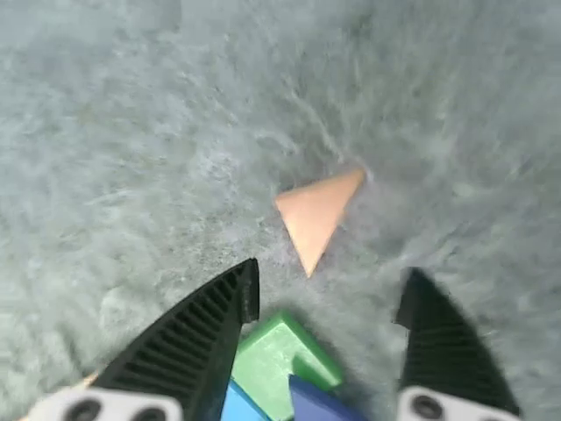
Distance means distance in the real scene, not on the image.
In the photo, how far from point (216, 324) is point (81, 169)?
0.120 metres

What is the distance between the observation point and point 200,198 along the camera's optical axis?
6.69 inches

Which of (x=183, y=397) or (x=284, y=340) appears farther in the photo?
(x=284, y=340)

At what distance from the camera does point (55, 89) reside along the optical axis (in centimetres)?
17.6

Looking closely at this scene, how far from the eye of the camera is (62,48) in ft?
0.567

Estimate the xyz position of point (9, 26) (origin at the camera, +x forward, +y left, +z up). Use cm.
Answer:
(17.6, 12.6, 8.3)

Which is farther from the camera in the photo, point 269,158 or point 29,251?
point 29,251

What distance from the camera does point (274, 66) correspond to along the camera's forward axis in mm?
156

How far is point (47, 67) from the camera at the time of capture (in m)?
0.175

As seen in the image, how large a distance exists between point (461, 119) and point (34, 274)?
0.666 ft

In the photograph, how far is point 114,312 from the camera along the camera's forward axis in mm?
187

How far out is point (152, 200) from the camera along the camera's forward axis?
0.572ft

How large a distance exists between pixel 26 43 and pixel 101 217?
0.084m

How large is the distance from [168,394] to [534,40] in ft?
0.515

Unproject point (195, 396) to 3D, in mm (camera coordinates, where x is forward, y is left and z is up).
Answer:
(79, 18, -37)

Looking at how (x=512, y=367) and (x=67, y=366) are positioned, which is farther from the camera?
(x=67, y=366)

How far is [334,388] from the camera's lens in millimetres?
170
